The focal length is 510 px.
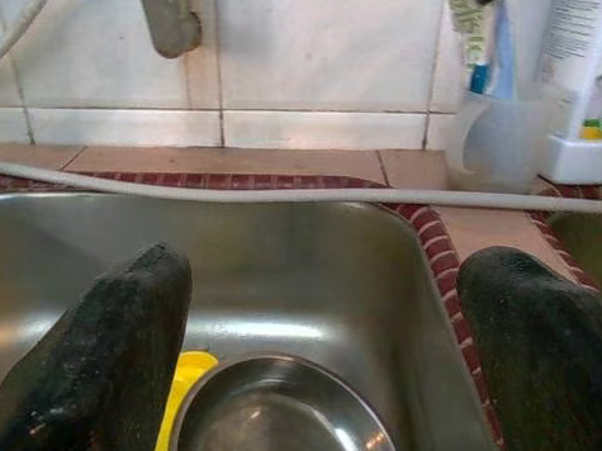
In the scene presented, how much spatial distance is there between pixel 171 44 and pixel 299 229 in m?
0.175

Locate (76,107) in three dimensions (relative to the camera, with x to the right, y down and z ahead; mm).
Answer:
(-213, -112, 475)

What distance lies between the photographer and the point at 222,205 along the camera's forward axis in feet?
1.367

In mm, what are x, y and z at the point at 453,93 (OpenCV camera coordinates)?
(137, -120, 469)

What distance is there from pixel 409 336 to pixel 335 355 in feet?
0.330

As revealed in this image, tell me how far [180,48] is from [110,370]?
361 millimetres

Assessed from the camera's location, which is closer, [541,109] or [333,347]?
[541,109]

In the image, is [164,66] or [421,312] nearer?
[421,312]

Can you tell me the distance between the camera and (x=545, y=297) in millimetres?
77

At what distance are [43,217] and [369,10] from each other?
32.8cm

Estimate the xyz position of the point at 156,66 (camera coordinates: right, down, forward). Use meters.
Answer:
(-0.131, -0.144, 0.456)

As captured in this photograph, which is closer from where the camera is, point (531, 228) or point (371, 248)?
point (531, 228)

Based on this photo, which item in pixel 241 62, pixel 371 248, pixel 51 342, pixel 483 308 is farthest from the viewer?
pixel 241 62

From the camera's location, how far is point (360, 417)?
0.372 metres

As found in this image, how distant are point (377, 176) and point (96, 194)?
0.771 ft

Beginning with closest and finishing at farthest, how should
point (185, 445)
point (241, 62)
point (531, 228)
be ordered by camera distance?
1. point (185, 445)
2. point (531, 228)
3. point (241, 62)

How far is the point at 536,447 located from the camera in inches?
2.95

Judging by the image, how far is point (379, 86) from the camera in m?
0.466

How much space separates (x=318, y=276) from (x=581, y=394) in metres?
0.379

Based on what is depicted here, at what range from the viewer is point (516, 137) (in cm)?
36.9

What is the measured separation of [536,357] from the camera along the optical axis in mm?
75

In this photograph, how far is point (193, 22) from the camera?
0.408 meters

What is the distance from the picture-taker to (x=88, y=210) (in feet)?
1.380
